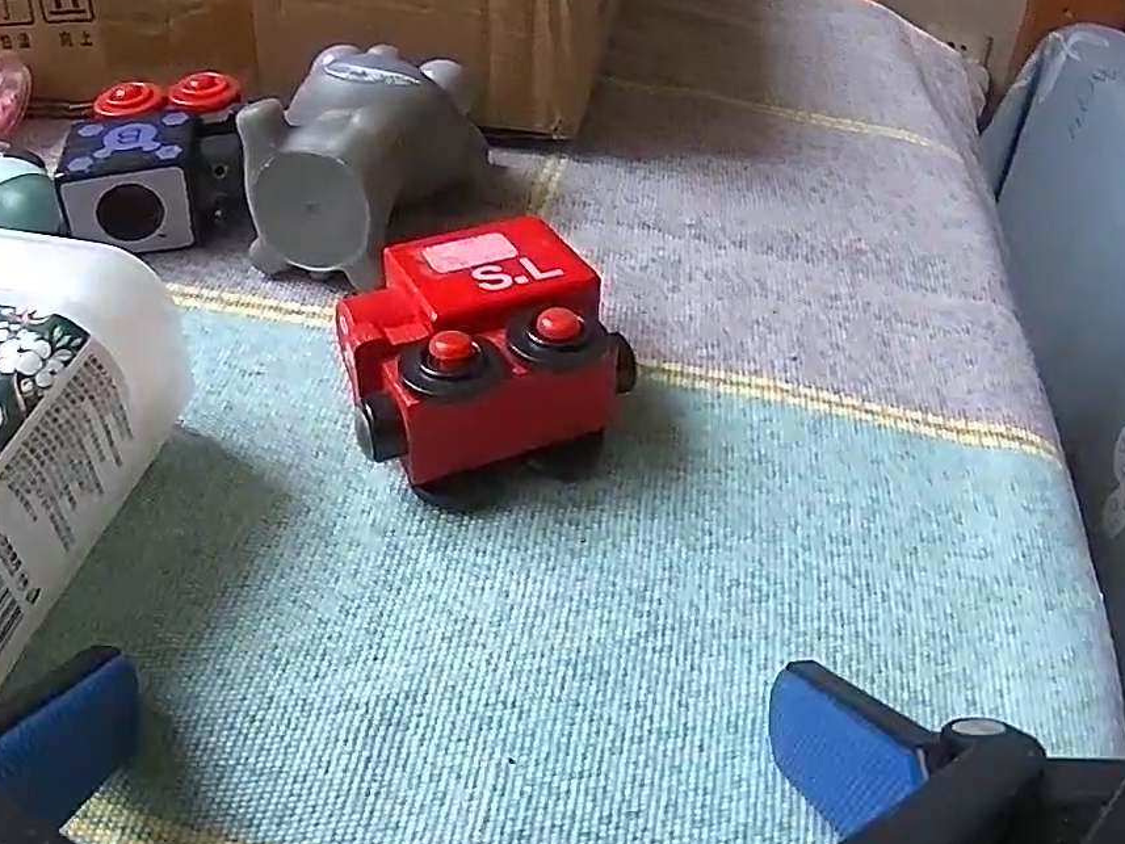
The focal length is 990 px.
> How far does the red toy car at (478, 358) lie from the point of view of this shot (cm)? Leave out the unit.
17.2
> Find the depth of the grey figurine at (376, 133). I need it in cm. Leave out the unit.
20.8
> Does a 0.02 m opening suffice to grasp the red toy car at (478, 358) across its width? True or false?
False.
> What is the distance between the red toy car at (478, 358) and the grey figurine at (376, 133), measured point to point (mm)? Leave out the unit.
68
